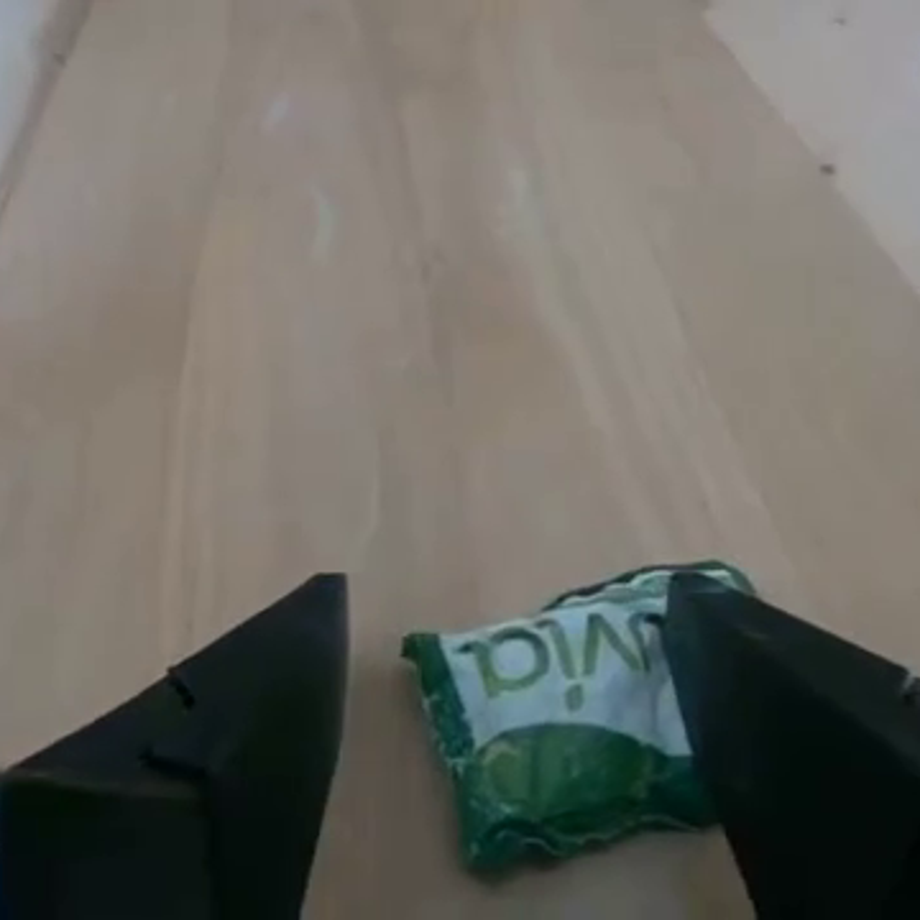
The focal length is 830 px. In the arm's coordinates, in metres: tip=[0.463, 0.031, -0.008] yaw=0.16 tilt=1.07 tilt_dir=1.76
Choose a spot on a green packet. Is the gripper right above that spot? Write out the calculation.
Green packet: pixel (576, 716)
Spot straight below the gripper: (503, 605)
Offset right in the picture ≈ 0.007 m
Offset up in the picture ≈ -0.016 m
Picture right, in the arm's axes = (cos(yaw), sin(yaw)) = (cos(0.16), sin(0.16)) = (0.987, 0.159)
Picture up, in the arm's axes = (-sin(yaw), cos(yaw)) = (-0.159, 0.987)
Move = offset right · picture right + offset up · picture up = 0.007 · (0.987, 0.159) + (-0.016) · (-0.159, 0.987) = (0.009, -0.015) m
New position = tip + move = (0.463, 0.031) + (0.009, -0.015) = (0.472, 0.016) m
Length of the move = √(0.009² + (-0.015)²) = 0.017 m
Lined up (within 0.02 m)? 0.017 < 0.02, so yes
